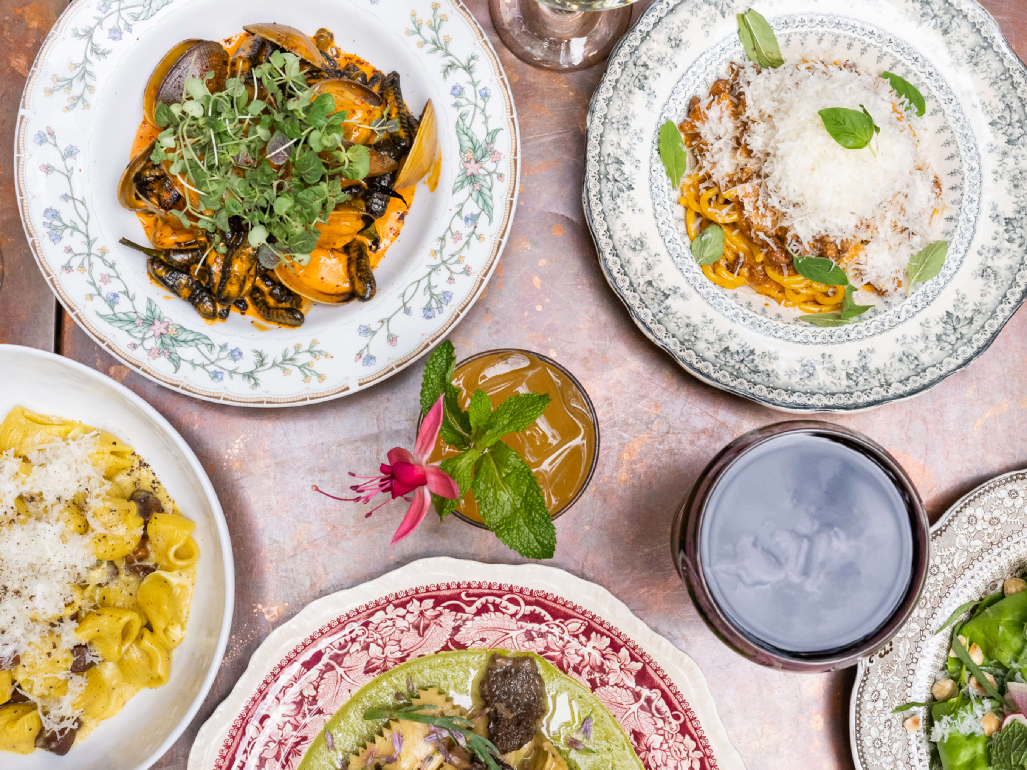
Exceeds 12 centimeters in width: the mint sprig garnish at pixel x=491, y=456?
[A] Yes
[B] No
-> [B]
how long the grated cheese on pasta at pixel x=825, y=167 is?
[A] 14.2 centimeters
[B] 3.5 centimeters
[C] 7.0 centimeters
-> [A]
The microgreen garnish at pixel x=261, y=156 — how wide is it in reality?
[A] 10.6 centimeters
[B] 15.5 centimeters
-> [A]
For my lab report, what is the width of the pasta with clam and mussel at pixel x=272, y=172?
[A] 17.4 centimeters
[B] 9.6 centimeters
-> [A]
Along its longest axis, how long is the mint sprig garnish at pixel x=491, y=456?
[A] 3.1 centimeters
[B] 1.7 centimeters
[C] 10.9 centimeters
[D] 5.8 centimeters
-> [C]
Could you tell me how far apart the pasta with clam and mussel at pixel x=272, y=172 and the mint sprig garnish at pixel x=491, y=456 really are?
[A] 30.8 centimeters
[B] 18.5 centimeters
-> [B]
